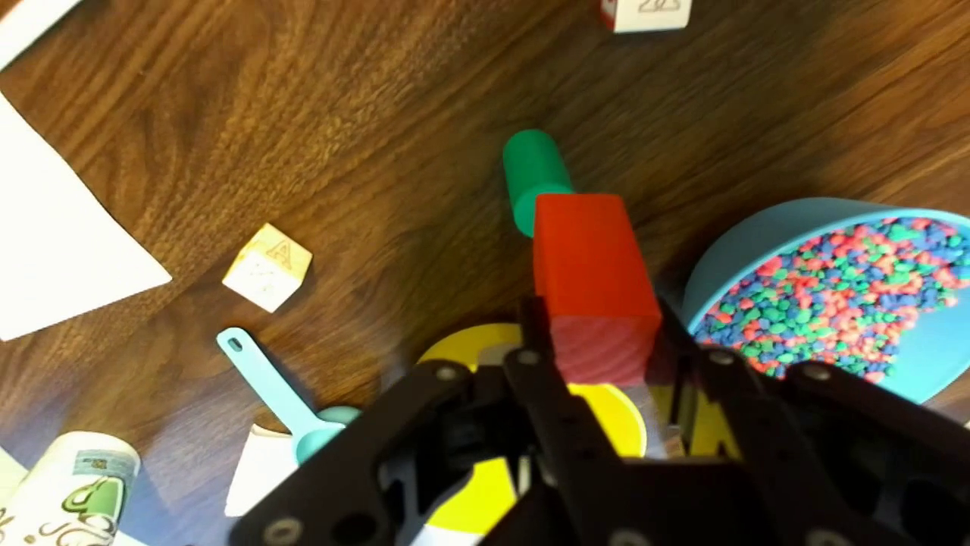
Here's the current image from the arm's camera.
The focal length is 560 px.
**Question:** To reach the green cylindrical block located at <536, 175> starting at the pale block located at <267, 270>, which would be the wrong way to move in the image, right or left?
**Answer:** left

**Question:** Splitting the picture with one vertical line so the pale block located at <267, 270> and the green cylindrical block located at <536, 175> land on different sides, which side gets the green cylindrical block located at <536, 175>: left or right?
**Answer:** right

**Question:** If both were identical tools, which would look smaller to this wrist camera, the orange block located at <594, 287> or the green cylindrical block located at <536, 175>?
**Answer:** the green cylindrical block

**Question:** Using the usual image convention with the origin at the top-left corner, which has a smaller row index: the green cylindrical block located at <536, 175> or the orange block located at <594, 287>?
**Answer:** the green cylindrical block

